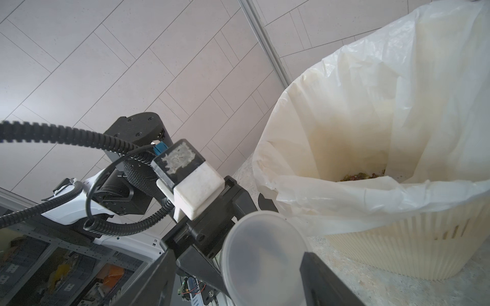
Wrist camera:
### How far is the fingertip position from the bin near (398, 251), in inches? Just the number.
10.1

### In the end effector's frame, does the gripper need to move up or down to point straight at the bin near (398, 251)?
down

